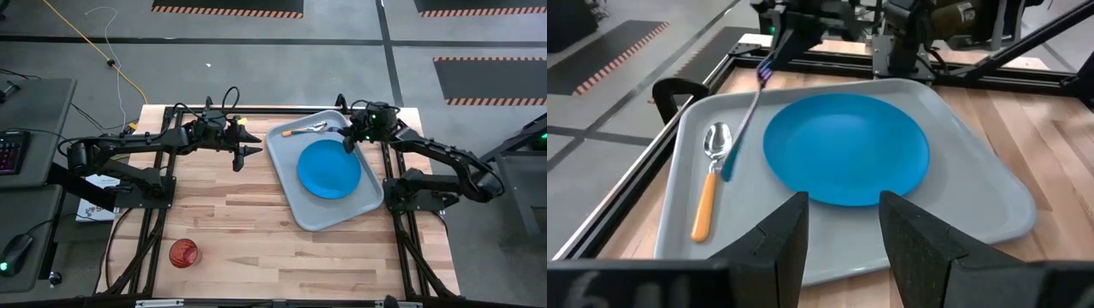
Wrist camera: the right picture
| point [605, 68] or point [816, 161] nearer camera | point [816, 161] |
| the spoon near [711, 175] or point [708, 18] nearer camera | the spoon near [711, 175] |
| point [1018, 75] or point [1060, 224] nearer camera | point [1060, 224] |
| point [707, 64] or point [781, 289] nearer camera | point [781, 289] |
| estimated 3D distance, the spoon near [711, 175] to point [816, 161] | 14.9 cm |
